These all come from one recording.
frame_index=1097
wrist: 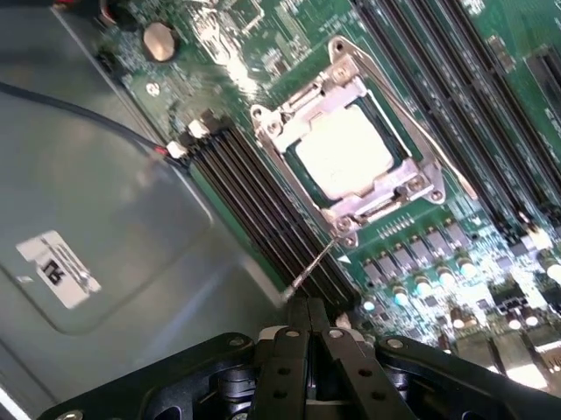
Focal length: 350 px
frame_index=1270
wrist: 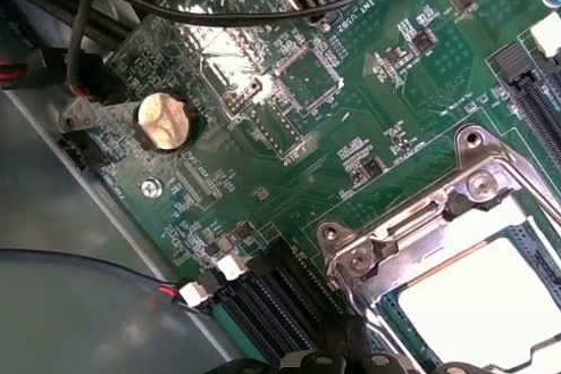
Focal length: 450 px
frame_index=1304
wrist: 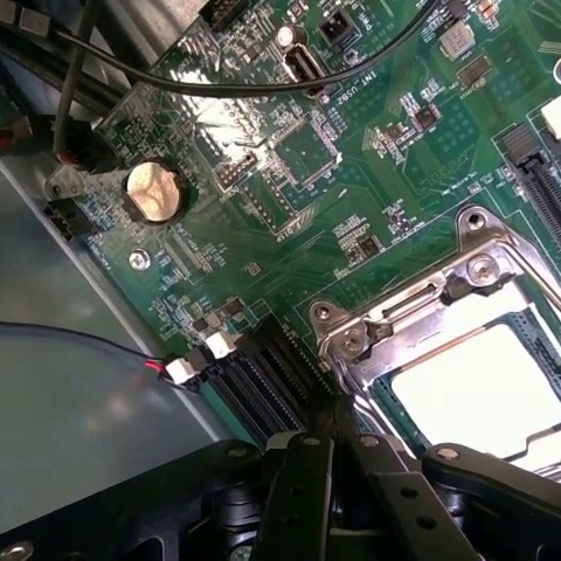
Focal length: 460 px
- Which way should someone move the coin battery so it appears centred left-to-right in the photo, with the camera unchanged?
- right
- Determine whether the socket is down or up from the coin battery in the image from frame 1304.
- down
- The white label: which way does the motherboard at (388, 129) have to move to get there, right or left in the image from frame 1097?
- left
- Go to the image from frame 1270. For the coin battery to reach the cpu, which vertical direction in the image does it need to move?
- down
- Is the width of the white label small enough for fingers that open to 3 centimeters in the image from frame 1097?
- yes
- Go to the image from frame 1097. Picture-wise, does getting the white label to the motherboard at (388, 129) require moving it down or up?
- up
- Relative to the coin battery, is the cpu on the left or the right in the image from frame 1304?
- right
